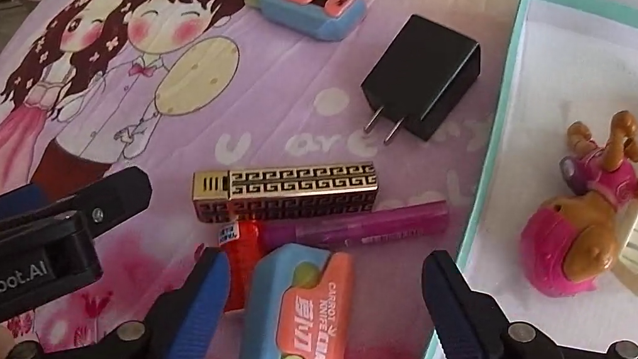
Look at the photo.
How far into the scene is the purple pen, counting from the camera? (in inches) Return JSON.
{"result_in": 6.3}
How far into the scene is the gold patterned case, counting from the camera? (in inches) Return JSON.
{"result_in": 6.3}
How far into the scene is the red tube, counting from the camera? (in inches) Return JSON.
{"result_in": 6.4}
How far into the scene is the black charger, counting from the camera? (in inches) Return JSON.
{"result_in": 6.9}
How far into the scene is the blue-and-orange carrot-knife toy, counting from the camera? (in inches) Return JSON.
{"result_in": 5.4}
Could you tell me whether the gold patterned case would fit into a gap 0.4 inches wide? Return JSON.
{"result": false}
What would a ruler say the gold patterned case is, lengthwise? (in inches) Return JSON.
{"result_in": 3.1}
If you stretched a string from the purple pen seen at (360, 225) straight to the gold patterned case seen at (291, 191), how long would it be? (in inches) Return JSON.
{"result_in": 1.3}
